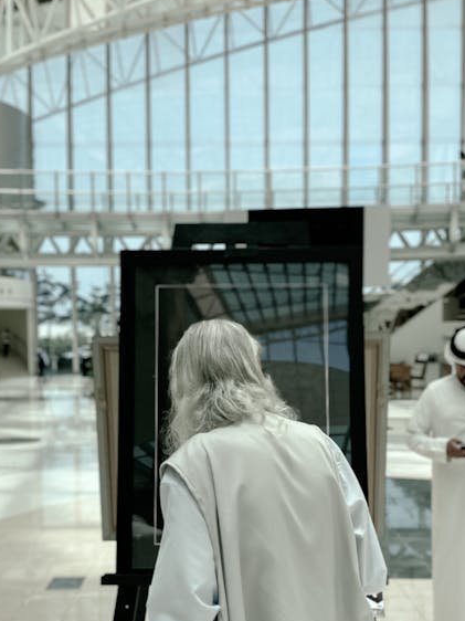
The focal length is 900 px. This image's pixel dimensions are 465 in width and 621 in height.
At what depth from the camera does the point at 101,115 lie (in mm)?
37534

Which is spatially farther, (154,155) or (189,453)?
(154,155)

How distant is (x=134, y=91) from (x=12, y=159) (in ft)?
23.6

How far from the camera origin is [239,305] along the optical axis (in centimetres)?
266

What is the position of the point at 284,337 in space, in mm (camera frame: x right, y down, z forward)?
(153, 81, 2662)

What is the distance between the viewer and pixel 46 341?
4021 cm

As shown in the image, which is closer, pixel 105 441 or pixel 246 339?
pixel 246 339

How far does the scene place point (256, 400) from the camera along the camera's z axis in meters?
1.94

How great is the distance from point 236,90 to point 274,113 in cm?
183

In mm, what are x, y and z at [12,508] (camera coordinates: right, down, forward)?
(-2321, 2087, 9278)

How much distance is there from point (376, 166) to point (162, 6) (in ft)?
39.1

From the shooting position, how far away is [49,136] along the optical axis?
124 ft

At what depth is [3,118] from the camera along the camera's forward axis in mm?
31606

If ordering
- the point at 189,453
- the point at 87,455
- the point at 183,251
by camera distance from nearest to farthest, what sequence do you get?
the point at 189,453 → the point at 183,251 → the point at 87,455

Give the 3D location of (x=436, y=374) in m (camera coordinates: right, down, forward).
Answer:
(6.47, 2.03, 28.54)

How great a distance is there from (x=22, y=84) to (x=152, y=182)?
1613 cm

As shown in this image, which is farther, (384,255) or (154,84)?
(154,84)

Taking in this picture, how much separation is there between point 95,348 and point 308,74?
34.8 metres

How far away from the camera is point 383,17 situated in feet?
118

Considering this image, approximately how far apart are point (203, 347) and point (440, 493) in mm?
3109

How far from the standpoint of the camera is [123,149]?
123ft

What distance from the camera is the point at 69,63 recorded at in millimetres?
37789

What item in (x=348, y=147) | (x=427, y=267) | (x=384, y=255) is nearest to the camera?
(x=384, y=255)
